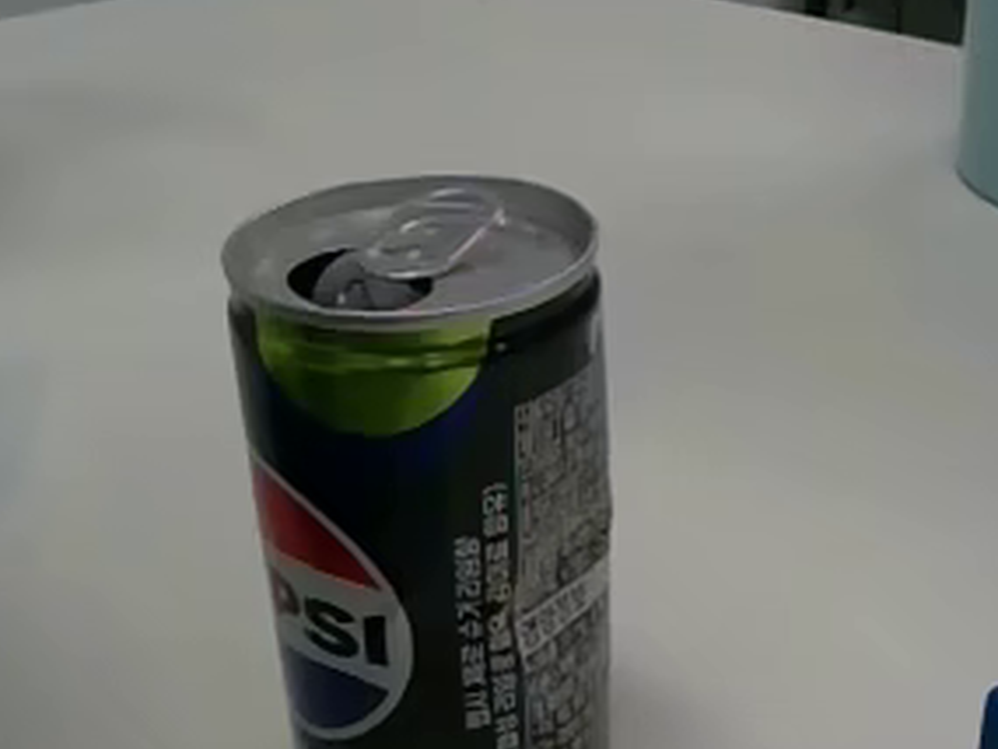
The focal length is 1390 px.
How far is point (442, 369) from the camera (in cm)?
17.0
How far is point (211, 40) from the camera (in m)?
0.757
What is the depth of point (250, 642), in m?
0.278
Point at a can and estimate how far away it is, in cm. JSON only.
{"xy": [425, 418], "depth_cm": 17.2}
